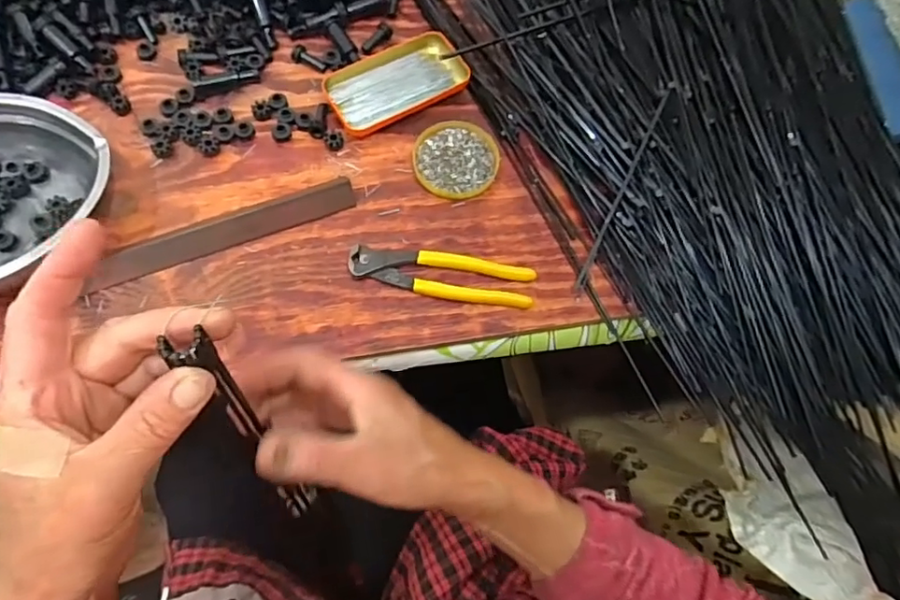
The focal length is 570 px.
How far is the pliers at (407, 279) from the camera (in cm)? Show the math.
Edges: (348, 268), (532, 297)
True size across the view ≈ 16.6 cm
Apparent size = √((532 − 348)² + (297 − 268)²) = 186 px
Depth = focal length × true size / apparent size = 570 × 16.6 / 186 = 50.9 cm
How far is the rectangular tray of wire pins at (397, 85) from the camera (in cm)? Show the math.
Edges: (335, 115), (460, 55)
True size across the view ≈ 14.3 cm
Apparent size = √((460 − 335)² + (115 − 55)²) = 139 px
Depth = focal length × true size / apparent size = 570 × 14.3 / 139 = 58.6 cm
